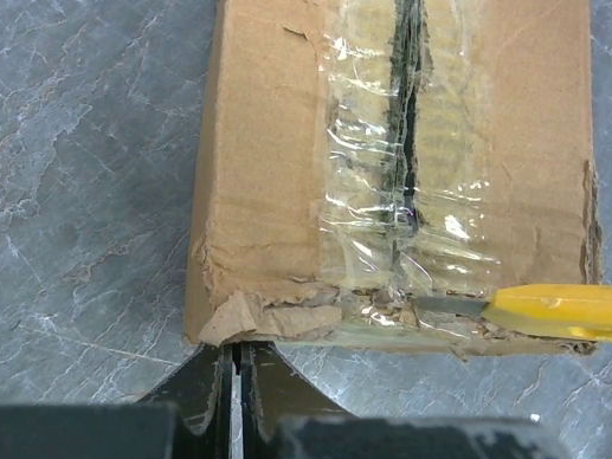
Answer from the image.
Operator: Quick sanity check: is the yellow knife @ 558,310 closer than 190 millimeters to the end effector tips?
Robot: Yes
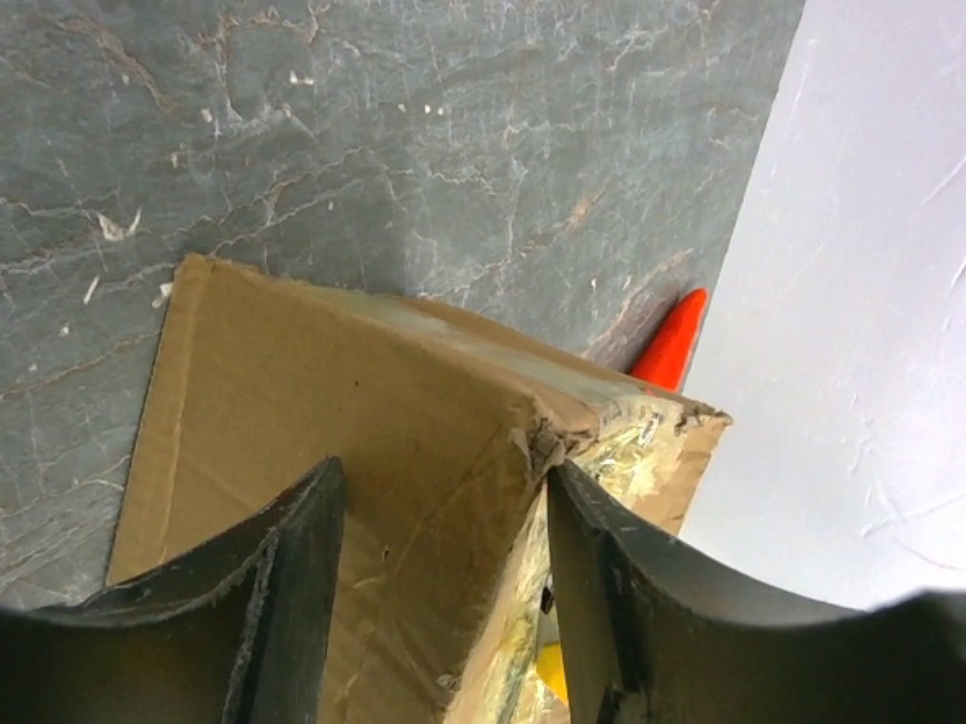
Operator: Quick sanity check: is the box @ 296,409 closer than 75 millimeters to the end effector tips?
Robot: Yes
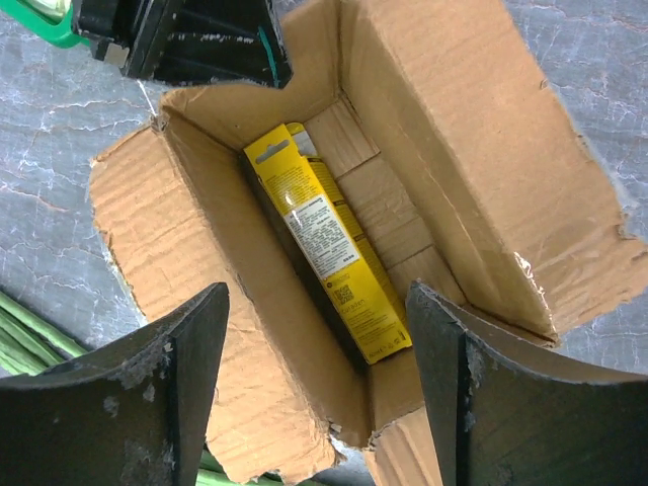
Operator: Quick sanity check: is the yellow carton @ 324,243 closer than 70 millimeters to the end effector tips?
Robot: No
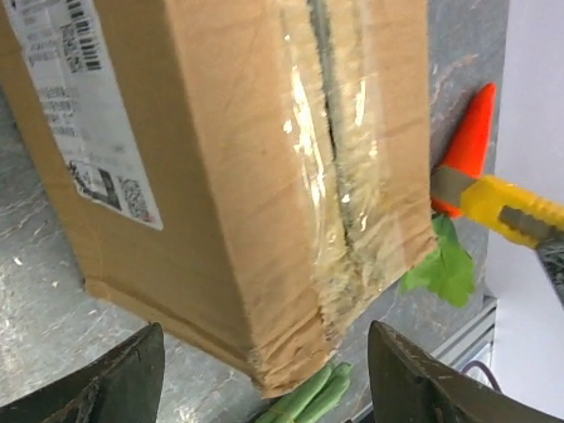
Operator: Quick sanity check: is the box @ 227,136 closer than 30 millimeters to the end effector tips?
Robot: No
